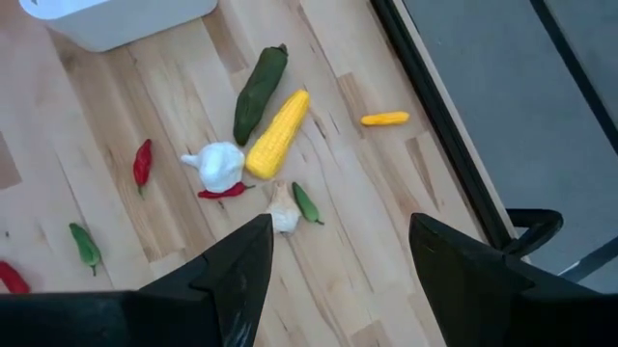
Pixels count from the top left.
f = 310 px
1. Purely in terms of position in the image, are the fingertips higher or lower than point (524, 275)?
The fingertips are higher in the image.
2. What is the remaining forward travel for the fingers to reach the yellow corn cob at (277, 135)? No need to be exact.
Something like 26 centimeters.
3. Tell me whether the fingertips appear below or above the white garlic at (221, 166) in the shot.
The fingertips appear below the white garlic at (221, 166) in the shot.
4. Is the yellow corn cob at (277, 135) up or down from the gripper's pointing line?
To aim directly at the yellow corn cob at (277, 135), the end effector must shift, in its own frame, down.
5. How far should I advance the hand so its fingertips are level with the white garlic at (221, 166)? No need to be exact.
Estimated 22 centimeters.
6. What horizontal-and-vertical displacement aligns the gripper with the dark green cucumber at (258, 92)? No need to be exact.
Shift 8 centimeters to the left and 2 centimeters up.
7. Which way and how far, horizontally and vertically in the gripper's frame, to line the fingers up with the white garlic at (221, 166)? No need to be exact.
The in-plane displacement from the gripper axis to the white garlic at (221, 166) amounts to 11 centimeters to the left and 5 centimeters down.
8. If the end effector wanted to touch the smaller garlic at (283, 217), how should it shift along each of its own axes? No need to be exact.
The hand-frame displacement from the fingertips to the smaller garlic at (283, 217) is 4 centimeters to the left, 11 centimeters down and 22 centimeters forward.
